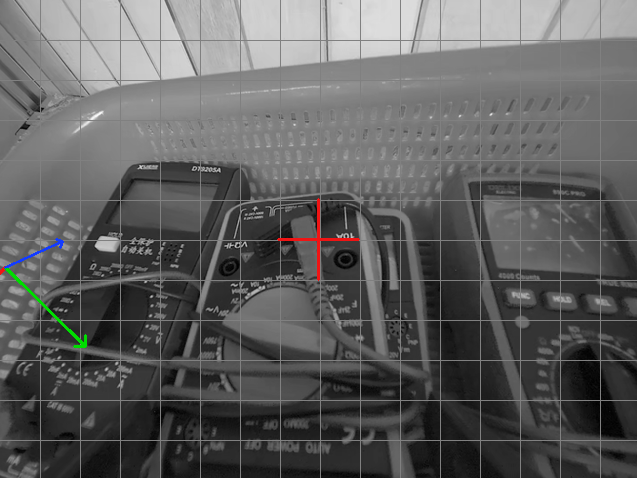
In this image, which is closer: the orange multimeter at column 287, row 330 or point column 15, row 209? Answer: the orange multimeter at column 287, row 330
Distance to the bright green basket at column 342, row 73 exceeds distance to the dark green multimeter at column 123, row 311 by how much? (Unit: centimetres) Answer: about 2.4cm
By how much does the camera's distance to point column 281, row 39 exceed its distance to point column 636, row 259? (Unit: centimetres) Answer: about 11.9cm
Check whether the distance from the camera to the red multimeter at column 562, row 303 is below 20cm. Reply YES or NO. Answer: YES
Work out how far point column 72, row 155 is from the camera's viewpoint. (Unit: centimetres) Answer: about 16.9cm
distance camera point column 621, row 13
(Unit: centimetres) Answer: about 19.8cm
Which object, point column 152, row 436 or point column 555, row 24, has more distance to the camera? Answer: point column 555, row 24
